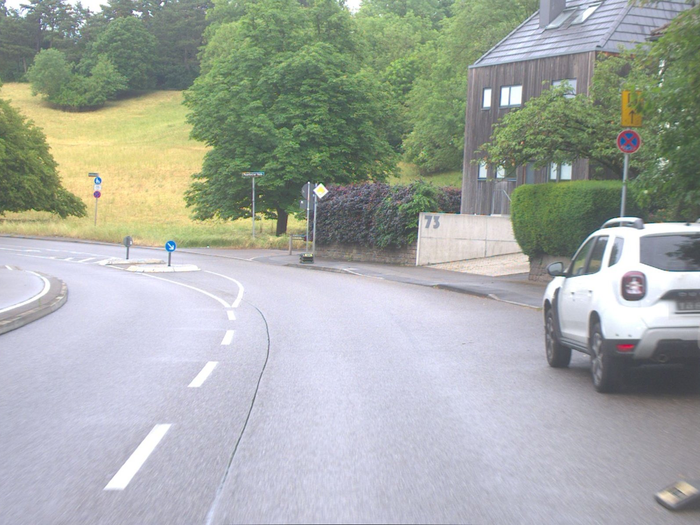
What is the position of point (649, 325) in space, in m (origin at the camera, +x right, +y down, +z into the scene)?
(2.74, 0.57, 13.71)

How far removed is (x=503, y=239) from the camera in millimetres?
52187

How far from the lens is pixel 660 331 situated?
1371cm

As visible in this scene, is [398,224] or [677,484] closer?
[677,484]

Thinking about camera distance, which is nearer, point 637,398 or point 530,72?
point 637,398

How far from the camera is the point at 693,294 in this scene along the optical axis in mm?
13621

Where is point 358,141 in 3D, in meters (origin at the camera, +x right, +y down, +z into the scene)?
(0.42, -6.29, 78.58)

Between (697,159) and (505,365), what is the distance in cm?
868

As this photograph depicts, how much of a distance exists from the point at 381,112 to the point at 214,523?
236 feet

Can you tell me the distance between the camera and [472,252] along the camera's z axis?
51833 mm

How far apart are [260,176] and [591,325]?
63.2m

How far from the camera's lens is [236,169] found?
77223 millimetres

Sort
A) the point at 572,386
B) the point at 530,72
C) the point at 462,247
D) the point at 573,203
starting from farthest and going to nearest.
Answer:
the point at 530,72, the point at 462,247, the point at 573,203, the point at 572,386

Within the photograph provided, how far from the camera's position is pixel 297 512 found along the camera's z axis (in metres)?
8.24

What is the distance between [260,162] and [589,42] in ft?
86.2

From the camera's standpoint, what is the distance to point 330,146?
77.8m

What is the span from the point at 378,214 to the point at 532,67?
849cm

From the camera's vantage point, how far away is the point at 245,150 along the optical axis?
77.9m

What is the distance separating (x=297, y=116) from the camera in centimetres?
7807

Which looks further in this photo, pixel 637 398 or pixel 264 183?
pixel 264 183

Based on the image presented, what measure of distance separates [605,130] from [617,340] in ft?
80.3

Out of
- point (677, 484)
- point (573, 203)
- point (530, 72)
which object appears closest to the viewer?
point (677, 484)

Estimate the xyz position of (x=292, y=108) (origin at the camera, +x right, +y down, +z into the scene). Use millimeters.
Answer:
(-3025, -8033, 78675)
